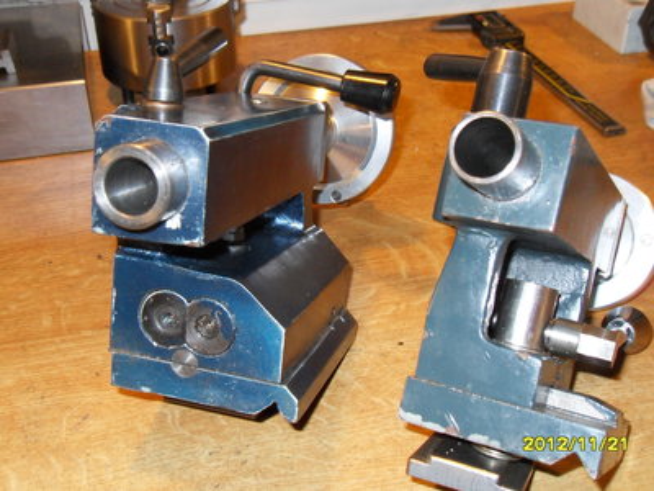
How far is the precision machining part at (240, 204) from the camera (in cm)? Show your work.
Edges: (266, 61), (204, 408)
Real span ≈ 15.1 cm
Span in pixels = √((266 − 204)² + (408 − 61)²) = 352 px
Focal length ≈ 810 px
Distance from the camera = focal length × real span ÷ span in pixels = 810 × 15.1 ÷ 352 = 34.7 cm
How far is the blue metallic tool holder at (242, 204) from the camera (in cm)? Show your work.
Edges: (257, 62), (197, 406)
Real span ≈ 14.9 cm
Span in pixels = √((257 − 197)² + (406 − 62)²) = 349 px
Distance from the camera = focal length × real span ÷ span in pixels = 810 × 14.9 ÷ 349 = 34.6 cm
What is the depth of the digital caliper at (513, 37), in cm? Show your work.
Edges: (442, 18), (625, 131)
Real span ≈ 16.3 cm
Span in pixels = √((625 − 442)² + (131 − 18)²) = 215 px
Distance from the camera = focal length × real span ÷ span in pixels = 810 × 16.3 ÷ 215 = 61.4 cm
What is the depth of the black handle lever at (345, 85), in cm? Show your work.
Edges: (238, 83), (400, 91)
Real span ≈ 6.7 cm
Span in pixels = √((400 − 238)² + (91 − 83)²) = 162 px
Distance from the camera = focal length × real span ÷ span in pixels = 810 × 6.7 ÷ 162 = 33.5 cm
